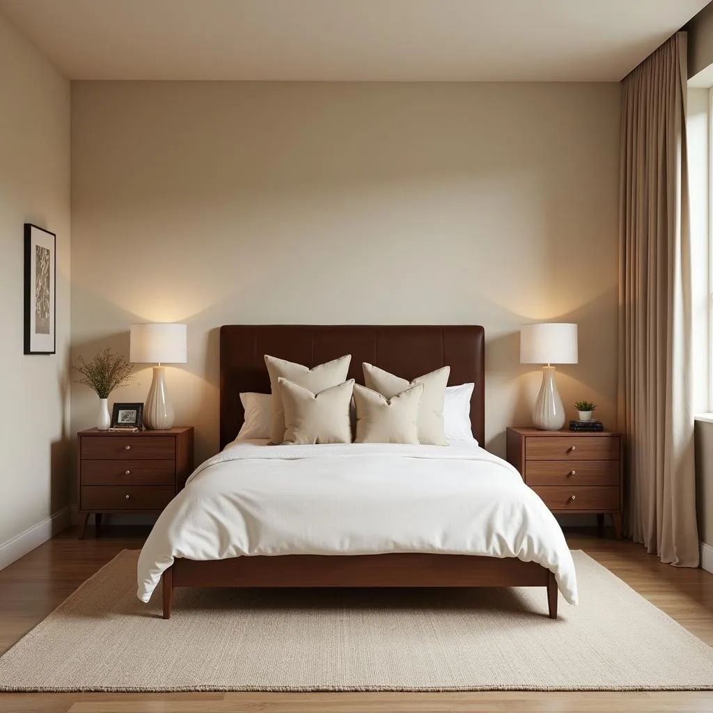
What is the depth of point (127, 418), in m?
4.855
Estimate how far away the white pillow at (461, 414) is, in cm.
473.8
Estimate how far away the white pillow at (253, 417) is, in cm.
467.2
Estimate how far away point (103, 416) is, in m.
4.766
